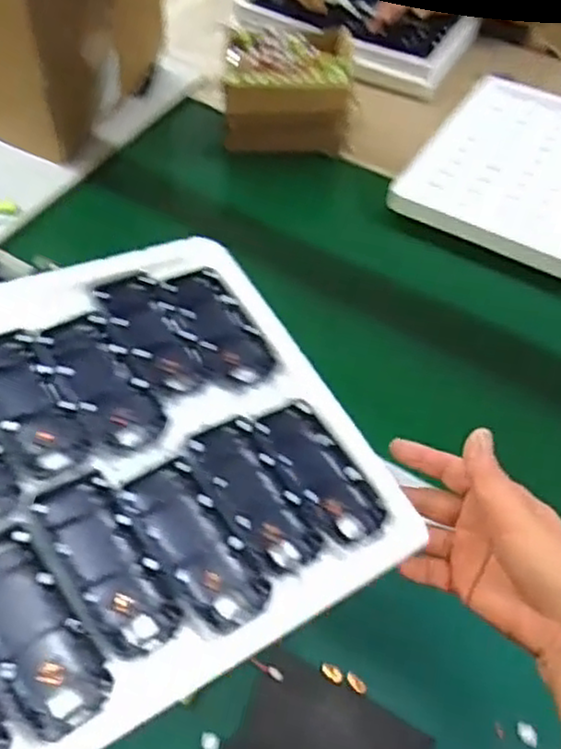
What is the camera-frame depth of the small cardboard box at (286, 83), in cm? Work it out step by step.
Edges: (221, 82), (353, 82)
True span across the view ≈ 17.8 cm
Span in the image = 353 − 221 = 132 px
Focal length ≈ 710 px
Depth = focal length × true span ÷ span in the image = 710 × 17.8 ÷ 132 = 95.7 cm
